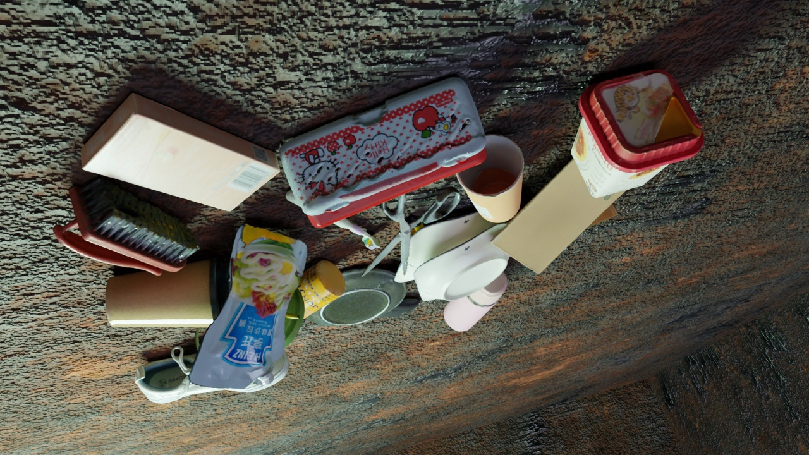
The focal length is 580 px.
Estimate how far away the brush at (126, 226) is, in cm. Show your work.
Edges: (69, 189), (194, 252)
Physical size across the line of sight ≈ 14.3 cm
Apparent size = √((194 − 69)² + (252 − 189)²) = 140 px
Depth = focal length × physical size / apparent size = 580 × 14.3 / 140 = 59.2 cm
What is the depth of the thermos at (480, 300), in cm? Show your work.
Edges: (443, 317), (507, 283)
Physical size across the line of sight ≈ 13.1 cm
Apparent size = √((507 − 443)² + (317 − 283)²) = 72 px
Depth = focal length × physical size / apparent size = 580 × 13.1 / 72 = 105.5 cm
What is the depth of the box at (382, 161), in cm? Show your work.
Edges: (290, 189), (478, 114)
Physical size across the line of sight ≈ 20.8 cm
Apparent size = √((478 − 290)² + (189 − 114)²) = 202 px
Depth = focal length × physical size / apparent size = 580 × 20.8 / 202 = 59.7 cm
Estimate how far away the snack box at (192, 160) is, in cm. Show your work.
Edges: (99, 127), (273, 177)
Physical size across the line of sight ≈ 16.9 cm
Apparent size = √((273 − 99)² + (177 − 127)²) = 181 px
Depth = focal length × physical size / apparent size = 580 × 16.9 / 181 = 54.2 cm
